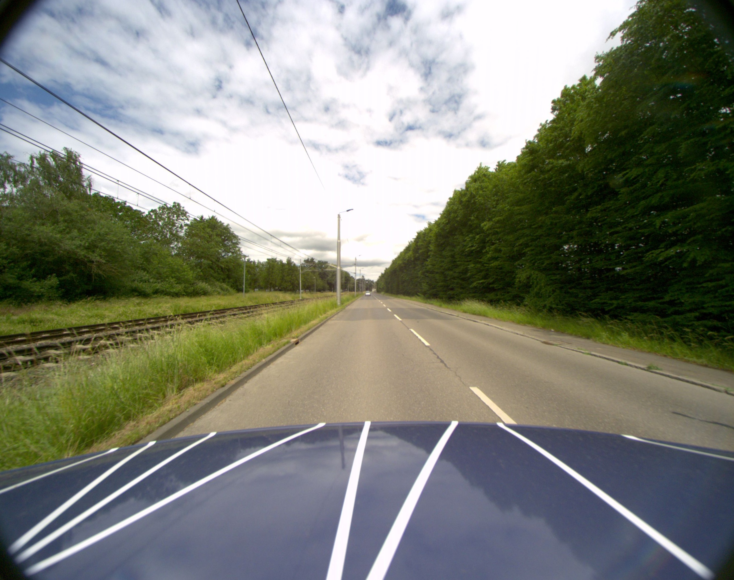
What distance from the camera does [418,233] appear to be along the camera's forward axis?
4421 cm

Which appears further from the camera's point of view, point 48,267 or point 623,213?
point 48,267

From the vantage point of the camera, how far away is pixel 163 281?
31.3 meters

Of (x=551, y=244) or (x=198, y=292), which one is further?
(x=198, y=292)

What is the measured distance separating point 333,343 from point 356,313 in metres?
9.99

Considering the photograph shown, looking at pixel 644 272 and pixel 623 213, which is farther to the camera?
pixel 623 213

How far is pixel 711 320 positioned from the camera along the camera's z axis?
8085mm

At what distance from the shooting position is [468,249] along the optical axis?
2170 centimetres

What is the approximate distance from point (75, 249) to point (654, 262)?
31882 mm

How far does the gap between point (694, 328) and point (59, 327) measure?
24.2 meters

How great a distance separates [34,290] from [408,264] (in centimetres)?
5118

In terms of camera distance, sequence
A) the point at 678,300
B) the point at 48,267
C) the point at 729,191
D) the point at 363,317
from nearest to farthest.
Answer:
the point at 729,191 → the point at 678,300 → the point at 363,317 → the point at 48,267

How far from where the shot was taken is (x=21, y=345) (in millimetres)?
7725

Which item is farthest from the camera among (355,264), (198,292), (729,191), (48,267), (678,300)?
(355,264)

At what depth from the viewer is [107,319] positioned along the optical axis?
49.2 feet

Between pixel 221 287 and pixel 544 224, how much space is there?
46.5 metres

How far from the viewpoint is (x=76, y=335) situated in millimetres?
9186

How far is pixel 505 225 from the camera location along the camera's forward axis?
1882 cm

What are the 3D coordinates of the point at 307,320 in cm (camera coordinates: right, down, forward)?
(-276, 125, 1179)

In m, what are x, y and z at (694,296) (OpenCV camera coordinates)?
(9.86, 0.10, 7.80)

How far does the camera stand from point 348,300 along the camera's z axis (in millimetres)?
34095

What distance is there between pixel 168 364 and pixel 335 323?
9.01m

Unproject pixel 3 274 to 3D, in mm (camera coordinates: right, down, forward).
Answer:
(-24334, -1239, 17192)
